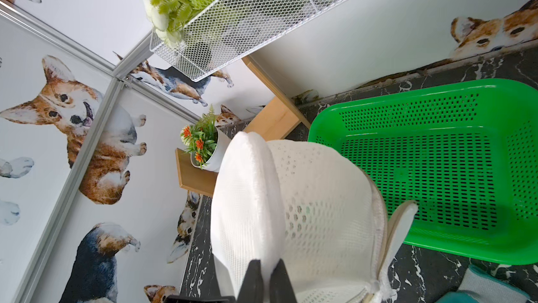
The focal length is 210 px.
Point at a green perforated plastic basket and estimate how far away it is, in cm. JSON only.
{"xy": [457, 147], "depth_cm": 42.0}
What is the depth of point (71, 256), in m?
0.61
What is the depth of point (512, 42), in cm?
44.7
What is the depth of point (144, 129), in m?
0.79
